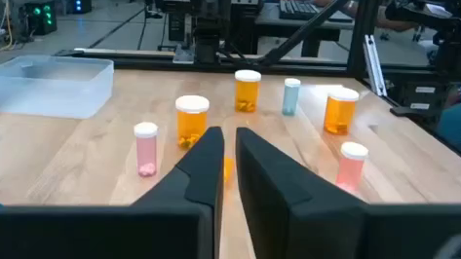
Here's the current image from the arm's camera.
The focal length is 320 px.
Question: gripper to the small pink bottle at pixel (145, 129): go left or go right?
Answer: Left for the small pink bottle at pixel (145, 129).

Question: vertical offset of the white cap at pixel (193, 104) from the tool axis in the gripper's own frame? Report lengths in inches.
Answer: It's 4.3in down.

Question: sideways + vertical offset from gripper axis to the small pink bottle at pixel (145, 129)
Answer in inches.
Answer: Shift 2.9in left and 4.4in down.

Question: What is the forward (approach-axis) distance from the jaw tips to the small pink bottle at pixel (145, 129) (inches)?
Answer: Still 8.8in.

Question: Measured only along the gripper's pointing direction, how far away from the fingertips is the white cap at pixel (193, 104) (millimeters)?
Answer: 291mm from the fingertips.

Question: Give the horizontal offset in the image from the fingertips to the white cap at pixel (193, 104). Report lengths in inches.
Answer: 0.9in left.

